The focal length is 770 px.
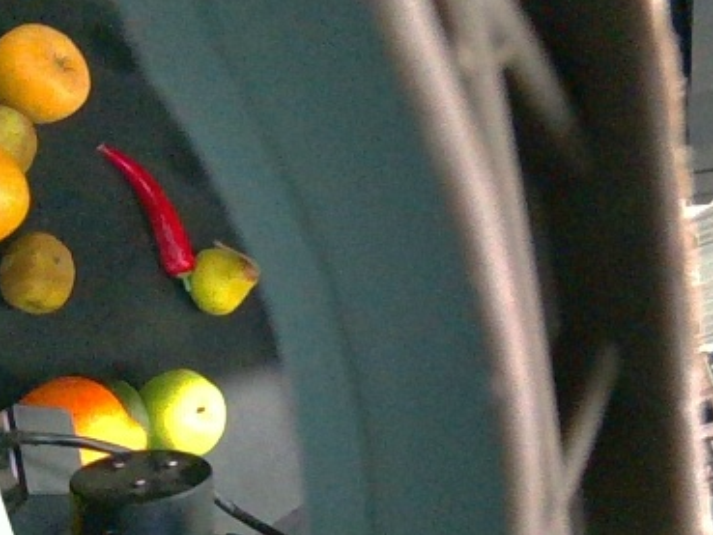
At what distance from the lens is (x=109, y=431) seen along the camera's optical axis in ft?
1.695

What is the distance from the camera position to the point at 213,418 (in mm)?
668

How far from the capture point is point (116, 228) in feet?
2.388

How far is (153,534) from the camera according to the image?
0.292 meters

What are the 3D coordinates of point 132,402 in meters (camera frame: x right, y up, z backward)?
(-0.175, -0.106, -0.599)

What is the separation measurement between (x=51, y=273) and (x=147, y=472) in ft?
1.035

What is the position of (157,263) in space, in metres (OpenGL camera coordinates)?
(-0.193, 0.003, -0.761)

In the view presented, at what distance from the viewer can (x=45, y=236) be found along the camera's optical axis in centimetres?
59.9

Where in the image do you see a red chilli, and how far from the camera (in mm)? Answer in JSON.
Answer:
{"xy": [151, 209], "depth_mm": 763}

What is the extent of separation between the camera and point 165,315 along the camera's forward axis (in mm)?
745

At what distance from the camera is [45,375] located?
1.953ft

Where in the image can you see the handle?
(439,252)

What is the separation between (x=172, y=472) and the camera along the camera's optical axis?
12.33 inches
